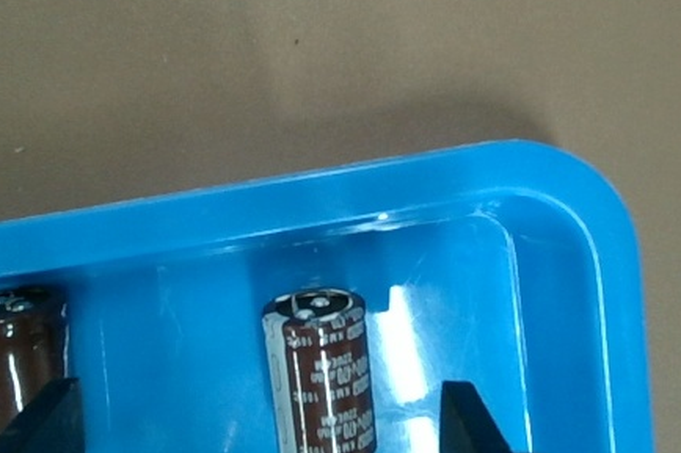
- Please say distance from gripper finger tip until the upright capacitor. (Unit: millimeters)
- The upright capacitor sits 19mm from the gripper's fingertips.
